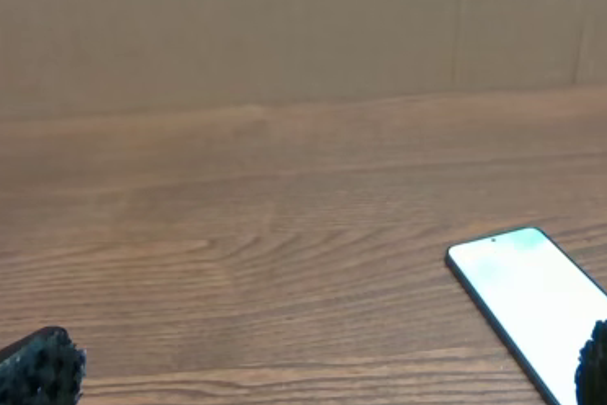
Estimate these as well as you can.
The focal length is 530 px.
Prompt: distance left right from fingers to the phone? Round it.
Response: right: 13 centimeters

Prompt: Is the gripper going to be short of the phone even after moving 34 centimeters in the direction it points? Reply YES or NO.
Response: NO

